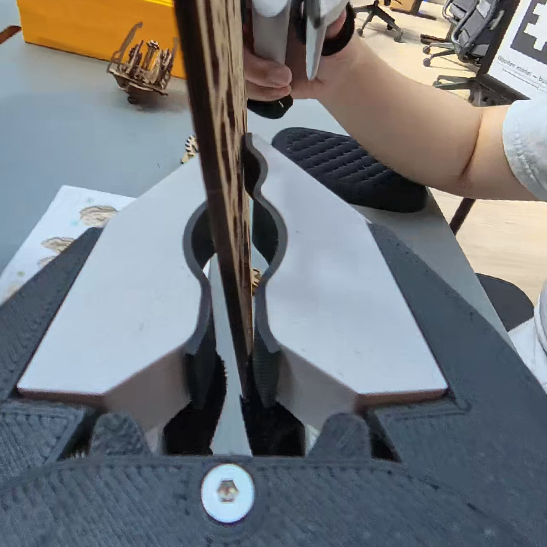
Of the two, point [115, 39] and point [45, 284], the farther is point [115, 39].
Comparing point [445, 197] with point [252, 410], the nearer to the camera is point [252, 410].
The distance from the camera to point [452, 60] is 361.3 cm.
